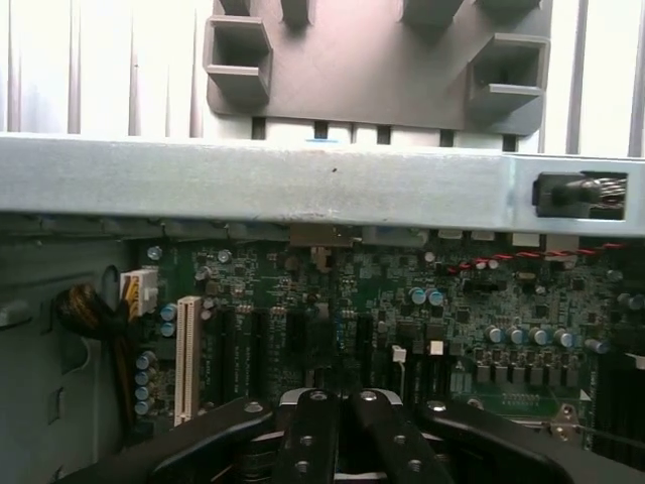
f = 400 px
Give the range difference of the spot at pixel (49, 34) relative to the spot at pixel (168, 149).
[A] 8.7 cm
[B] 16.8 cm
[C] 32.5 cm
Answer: [B] 16.8 cm
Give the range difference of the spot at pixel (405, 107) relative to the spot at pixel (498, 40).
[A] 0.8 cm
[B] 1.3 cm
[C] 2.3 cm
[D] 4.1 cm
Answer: [D] 4.1 cm
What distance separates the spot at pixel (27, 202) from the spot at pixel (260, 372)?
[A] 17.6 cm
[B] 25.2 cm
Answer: [A] 17.6 cm
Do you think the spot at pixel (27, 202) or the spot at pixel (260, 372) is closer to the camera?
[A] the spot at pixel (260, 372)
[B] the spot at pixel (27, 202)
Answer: [B] the spot at pixel (27, 202)
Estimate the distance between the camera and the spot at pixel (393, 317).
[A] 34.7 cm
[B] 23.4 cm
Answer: [B] 23.4 cm
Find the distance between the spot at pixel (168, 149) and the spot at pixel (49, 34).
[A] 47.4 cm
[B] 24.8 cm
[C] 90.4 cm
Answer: [B] 24.8 cm
